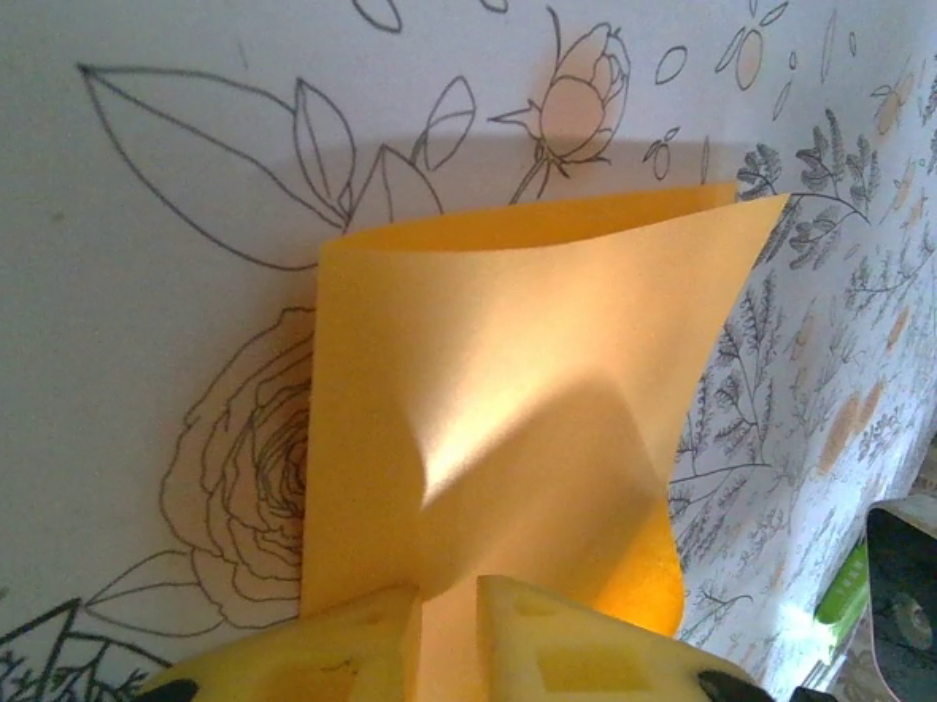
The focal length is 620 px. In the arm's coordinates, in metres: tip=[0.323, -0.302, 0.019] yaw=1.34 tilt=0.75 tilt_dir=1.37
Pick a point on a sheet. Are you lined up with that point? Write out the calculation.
Sheet: pixel (508, 412)
Going straight down, the gripper lands at: (439, 603)
Offset right in the image ≈ 0.013 m
Offset up in the image ≈ 0.029 m
Image right, in the arm's axes = (cos(yaw), sin(yaw)) = (cos(1.34), sin(1.34)) = (0.229, 0.973)
Image up, in the arm's axes = (-sin(yaw), cos(yaw)) = (-0.973, 0.229)
Move = offset right × image right + offset up × image up = 0.013 × (0.229, 0.973) + 0.029 × (-0.973, 0.229) = (-0.025, 0.019) m
Goal = tip + move = (0.323, -0.302) + (-0.025, 0.019) = (0.298, -0.283) m
Distance to move = √((-0.025)² + 0.019²) = 0.031 m
Lined up (within 0.02 m)? 0.031 ≥ 0.02, so no
